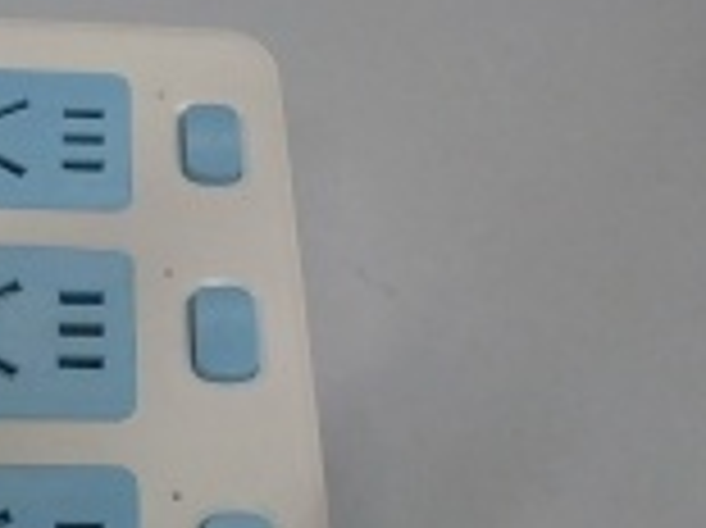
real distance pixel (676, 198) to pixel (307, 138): 0.090 m
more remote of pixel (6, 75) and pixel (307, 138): pixel (307, 138)
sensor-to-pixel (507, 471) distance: 0.208 m
